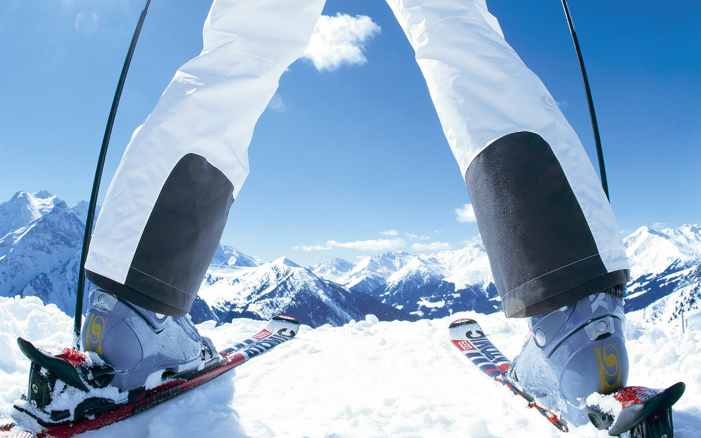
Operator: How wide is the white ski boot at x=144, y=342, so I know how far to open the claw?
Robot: 13.6cm
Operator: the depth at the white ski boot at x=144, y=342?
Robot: 70.5cm
